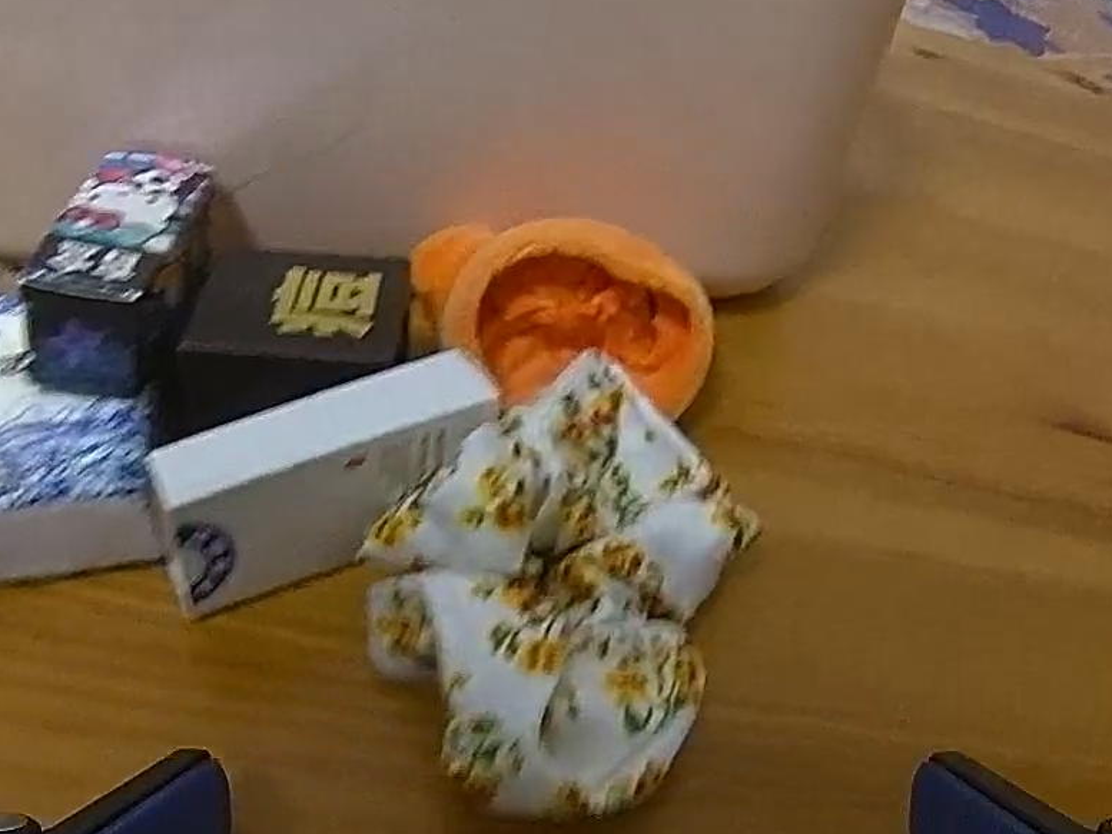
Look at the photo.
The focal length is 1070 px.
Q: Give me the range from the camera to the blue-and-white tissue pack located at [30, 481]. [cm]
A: About 16.7 cm.
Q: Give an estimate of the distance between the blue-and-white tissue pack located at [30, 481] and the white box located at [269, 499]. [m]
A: About 0.045 m.
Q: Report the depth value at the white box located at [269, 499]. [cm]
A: Close to 16.6 cm.
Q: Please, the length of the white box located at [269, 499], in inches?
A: It measures roughly 2.2 in.
